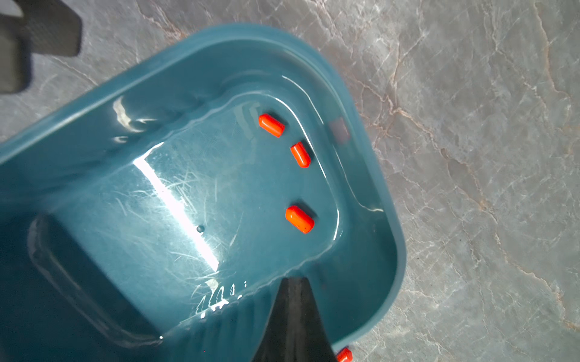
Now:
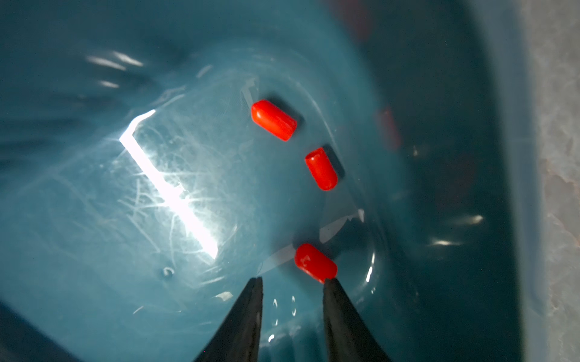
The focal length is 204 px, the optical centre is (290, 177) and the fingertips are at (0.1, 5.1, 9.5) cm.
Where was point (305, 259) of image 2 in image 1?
[291, 217]
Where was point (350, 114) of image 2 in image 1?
[316, 121]
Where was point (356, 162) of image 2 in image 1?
[320, 149]
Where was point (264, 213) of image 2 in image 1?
[266, 185]
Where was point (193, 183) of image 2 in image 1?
[221, 165]
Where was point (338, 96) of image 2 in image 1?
[308, 110]
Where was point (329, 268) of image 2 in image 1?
[308, 222]
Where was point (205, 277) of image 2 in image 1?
[226, 231]
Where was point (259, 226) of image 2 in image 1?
[262, 194]
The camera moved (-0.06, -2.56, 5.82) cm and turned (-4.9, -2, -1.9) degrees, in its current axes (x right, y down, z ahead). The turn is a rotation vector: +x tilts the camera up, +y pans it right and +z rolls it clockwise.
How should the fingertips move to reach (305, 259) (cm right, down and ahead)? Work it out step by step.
Same point in image 1: (291, 217)
Lens distortion: small
With the camera's turn undone = (291, 217) rotated by (4.9, 2, 1.9) degrees = (297, 199)
Disparity in y = 199 - 259 = -60 px
Pixels from centre = 199 - 177 = 22 px
Depth = (focal length * move down - pixels from centre * move ahead) / disparity = (204 * (-2.56) - 22 * 5.82) / (-60) = (-522.24 - 128.04) / (-60) = -650.28 / (-60) = 10.8 cm
Right of the camera ~ 0.8 cm
Down from the camera ~ 4.1 cm
Offset = (right, down, depth) - fingertips = (0.8, 4.1, 10.8) - (0.1, 5.1, 9.5) = (0.7, -1.0, 1.3) cm
Between the fingers? no
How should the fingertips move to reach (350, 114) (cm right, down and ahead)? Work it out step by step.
Same point in image 1: (316, 121)
Lens distortion: small
With the camera's turn undone = (316, 121) rotated by (4.9, 2, 1.9) degrees = (326, 102)
Disparity in x = 326 - 350 = -24 px
Pixels from centre = 326 - 290 = 36 px
Depth = (focal length * move right - pixels from centre * move ahead) / disparity = (204 * (-0.06) - 36 * 5.82) / (-24) = (-12.24 - 209.52) / (-24) = -221.76 / (-24) = 9.2 cm
Right of the camera ~ 2.7 cm
Down from the camera ~ -2.7 cm
Offset = (right, down, depth) - fingertips = (2.7, -2.7, 9.2) - (0.1, 5.1, 9.5) = (2.6, -7.8, -0.3) cm
Between the fingers? no
